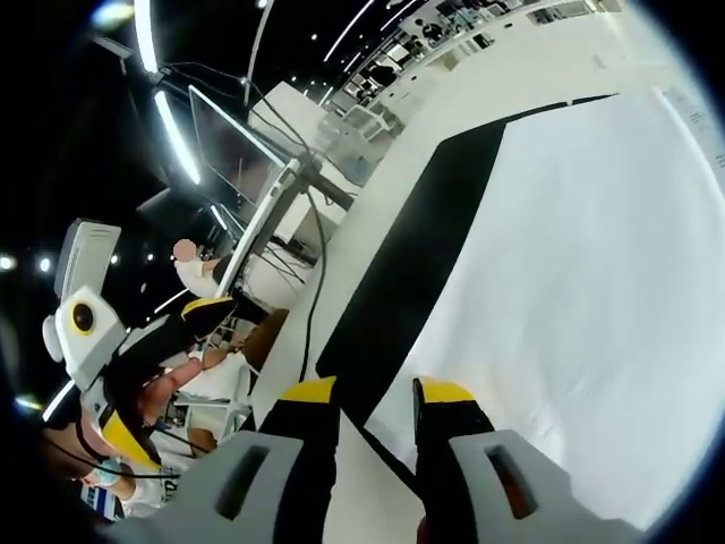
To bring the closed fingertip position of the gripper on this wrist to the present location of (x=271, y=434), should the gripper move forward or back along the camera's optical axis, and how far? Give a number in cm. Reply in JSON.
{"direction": "back", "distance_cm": 6.8}

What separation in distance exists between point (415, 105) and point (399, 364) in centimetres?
269.1

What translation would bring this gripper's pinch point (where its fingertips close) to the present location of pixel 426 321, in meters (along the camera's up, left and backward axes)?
(0.034, -0.031, -0.020)

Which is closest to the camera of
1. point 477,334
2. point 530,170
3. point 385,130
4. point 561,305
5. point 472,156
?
point 561,305

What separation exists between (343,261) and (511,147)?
23.6 cm

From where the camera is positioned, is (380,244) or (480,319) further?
(380,244)

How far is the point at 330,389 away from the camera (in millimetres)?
96

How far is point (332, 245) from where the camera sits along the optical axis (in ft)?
1.266

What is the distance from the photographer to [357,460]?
0.395 feet

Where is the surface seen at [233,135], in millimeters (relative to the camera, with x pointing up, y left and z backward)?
(226, 219, -286)

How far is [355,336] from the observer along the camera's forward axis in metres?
0.199

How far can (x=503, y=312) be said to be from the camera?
0.343 feet

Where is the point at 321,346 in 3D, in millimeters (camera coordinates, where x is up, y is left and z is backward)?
(-71, 52, -236)

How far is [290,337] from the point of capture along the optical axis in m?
0.321

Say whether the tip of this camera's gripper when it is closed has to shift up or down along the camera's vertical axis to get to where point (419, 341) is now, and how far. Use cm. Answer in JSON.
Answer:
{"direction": "up", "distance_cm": 2.3}

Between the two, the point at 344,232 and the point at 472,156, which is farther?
the point at 344,232

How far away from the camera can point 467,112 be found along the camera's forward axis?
26.8cm

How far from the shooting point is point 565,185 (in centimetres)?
10.1

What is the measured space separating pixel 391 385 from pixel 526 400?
0.083 m

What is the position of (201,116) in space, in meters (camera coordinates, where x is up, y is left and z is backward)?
(0.285, 0.301, -0.268)

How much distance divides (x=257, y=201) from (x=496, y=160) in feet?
1.748

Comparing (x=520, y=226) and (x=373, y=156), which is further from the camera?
(x=373, y=156)

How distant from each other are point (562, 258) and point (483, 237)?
0.195 ft

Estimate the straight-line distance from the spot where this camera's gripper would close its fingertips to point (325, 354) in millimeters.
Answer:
106

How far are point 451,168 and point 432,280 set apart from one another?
136mm

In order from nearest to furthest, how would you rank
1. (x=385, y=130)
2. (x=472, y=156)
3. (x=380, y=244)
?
(x=472, y=156) < (x=380, y=244) < (x=385, y=130)

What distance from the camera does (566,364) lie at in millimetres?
66
